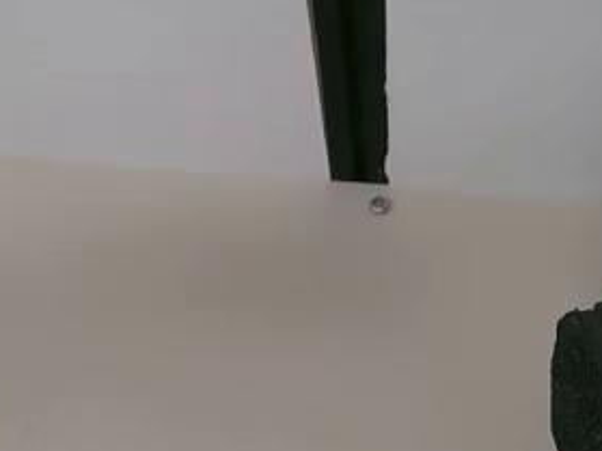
the spot at (337, 210) depth value (cm) ... 56.9
depth of the spot at (184, 117) (cm) ... 56.0
the spot at (393, 98) distance from the spot at (5, 352) (cm) ... 28.6
